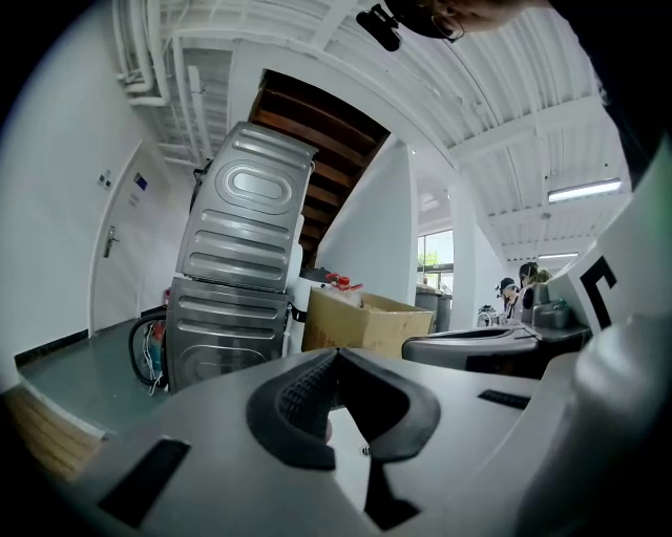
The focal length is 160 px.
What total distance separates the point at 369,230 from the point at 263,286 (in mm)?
1181

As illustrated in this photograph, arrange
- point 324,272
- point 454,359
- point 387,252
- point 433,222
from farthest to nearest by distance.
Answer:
1. point 433,222
2. point 324,272
3. point 387,252
4. point 454,359

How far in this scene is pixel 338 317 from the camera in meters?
0.673

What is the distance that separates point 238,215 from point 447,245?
6392 mm

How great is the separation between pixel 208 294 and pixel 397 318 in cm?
76.9

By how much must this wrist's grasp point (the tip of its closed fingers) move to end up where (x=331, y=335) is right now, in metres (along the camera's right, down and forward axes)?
(-0.032, 0.248, 0.583)

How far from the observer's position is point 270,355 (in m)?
0.624

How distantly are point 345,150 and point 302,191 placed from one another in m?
1.065

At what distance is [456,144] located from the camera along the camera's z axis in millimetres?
1205

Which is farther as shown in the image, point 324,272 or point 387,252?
point 324,272

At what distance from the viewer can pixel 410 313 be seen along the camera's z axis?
0.670 m

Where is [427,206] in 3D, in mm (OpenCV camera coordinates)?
(2773, -1932, 4251)

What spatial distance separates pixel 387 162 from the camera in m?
1.397

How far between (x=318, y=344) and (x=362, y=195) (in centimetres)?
160.6

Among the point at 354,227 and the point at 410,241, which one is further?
the point at 354,227

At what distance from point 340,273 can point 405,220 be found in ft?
3.179

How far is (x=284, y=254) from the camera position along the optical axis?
0.681 m

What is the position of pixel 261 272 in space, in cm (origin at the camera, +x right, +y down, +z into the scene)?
(-31.3, 1.2, 63.0)

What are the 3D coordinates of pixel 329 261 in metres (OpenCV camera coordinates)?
(-0.104, -0.108, 2.200)

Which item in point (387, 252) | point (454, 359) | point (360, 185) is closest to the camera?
point (454, 359)

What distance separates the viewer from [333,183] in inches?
63.19

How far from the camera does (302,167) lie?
733 mm

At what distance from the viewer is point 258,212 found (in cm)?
62.6

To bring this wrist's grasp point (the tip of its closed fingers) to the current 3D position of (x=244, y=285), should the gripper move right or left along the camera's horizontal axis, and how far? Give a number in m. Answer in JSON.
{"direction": "left", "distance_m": 0.384}

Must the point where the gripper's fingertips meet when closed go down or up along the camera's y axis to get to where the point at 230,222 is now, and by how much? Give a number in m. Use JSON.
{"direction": "up", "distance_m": 0.245}

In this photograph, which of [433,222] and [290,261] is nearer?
[290,261]

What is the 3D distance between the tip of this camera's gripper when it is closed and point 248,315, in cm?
62.3
